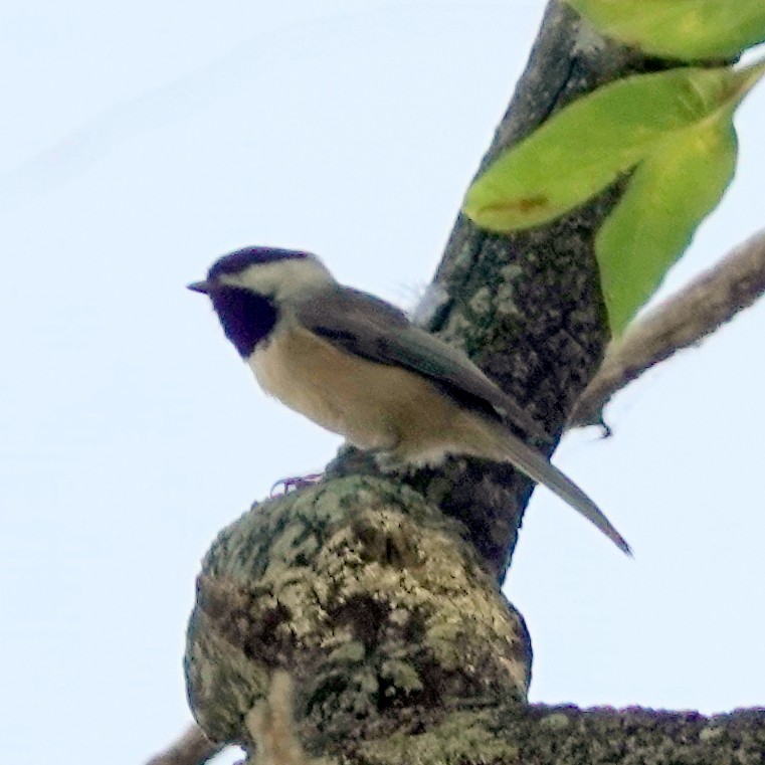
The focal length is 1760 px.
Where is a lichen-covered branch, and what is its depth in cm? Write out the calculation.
Location: (349, 616)
Endpoints: (192, 619), (518, 616)
Size in the image = sqrt((518 - 192)^2 + (619 - 616)^2) = 326 px
Real size ≈ 7.2 cm
Depth = focal length * real size / size in the image = 1760 * 7.2 / 326 = 38.9 cm
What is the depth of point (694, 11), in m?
0.246
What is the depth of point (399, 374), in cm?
55.4
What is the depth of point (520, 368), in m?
0.480
